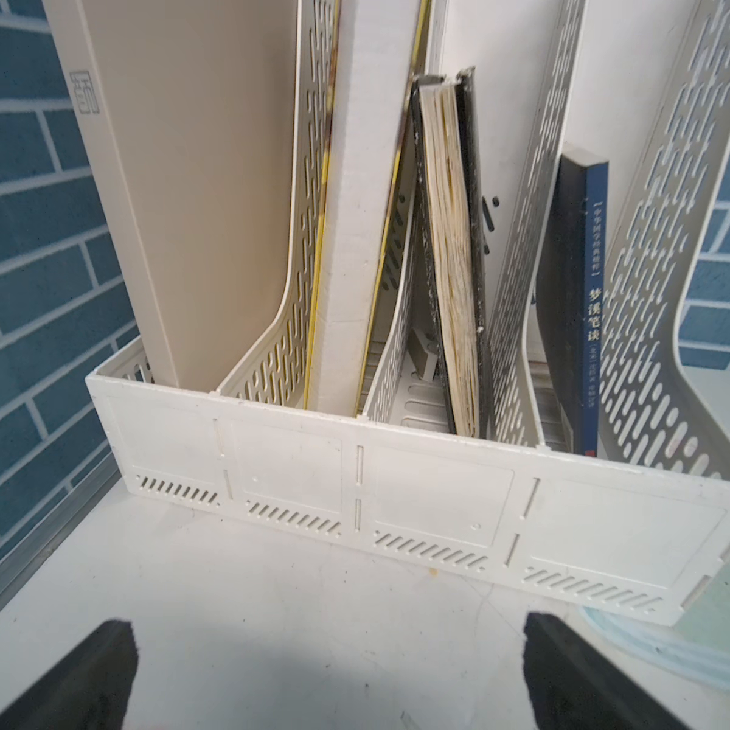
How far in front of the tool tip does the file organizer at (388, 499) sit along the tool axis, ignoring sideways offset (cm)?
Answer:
about 10.8 cm
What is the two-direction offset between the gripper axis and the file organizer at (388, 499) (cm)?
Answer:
right by 3.3 cm, down by 5.9 cm
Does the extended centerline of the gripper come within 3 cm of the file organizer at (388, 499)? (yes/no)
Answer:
no
